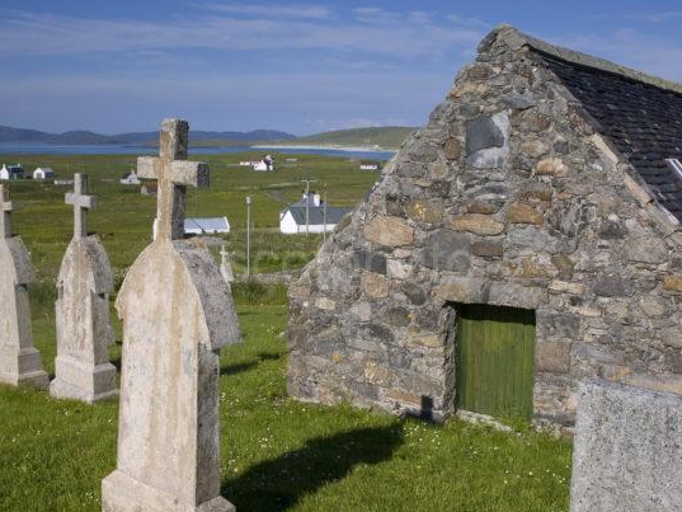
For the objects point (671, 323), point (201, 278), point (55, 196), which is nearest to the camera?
point (201, 278)

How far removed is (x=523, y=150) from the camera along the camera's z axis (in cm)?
920

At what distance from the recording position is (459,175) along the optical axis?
9662 mm

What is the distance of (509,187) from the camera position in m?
9.32

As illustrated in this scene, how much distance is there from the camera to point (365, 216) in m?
10.4

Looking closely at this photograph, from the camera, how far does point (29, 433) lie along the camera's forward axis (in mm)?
8720

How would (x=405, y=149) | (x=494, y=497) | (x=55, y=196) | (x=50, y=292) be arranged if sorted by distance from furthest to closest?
(x=55, y=196) > (x=50, y=292) > (x=405, y=149) > (x=494, y=497)

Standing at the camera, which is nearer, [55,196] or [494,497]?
[494,497]

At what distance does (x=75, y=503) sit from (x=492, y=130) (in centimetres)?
640

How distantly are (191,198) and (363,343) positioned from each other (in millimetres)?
58479

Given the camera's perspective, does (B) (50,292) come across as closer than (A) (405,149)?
No

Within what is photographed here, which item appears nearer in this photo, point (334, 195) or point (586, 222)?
point (586, 222)

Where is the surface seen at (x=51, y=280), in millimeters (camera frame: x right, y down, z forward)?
(-10164, 852, 26063)

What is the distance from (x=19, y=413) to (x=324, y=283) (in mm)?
4464

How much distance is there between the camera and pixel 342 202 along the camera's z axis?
65.8m

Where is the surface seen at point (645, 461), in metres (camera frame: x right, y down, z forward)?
(1.73, 1.17, 4.15)

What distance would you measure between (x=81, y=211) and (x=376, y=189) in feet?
15.0

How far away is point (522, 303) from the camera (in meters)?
9.32

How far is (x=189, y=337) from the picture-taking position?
5440 mm

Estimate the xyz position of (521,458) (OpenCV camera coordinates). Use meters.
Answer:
(2.03, 2.27, 8.23)

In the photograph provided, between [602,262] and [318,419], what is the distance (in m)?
4.13

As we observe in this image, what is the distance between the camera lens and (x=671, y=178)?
987cm

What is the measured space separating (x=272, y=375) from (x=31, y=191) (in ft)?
223
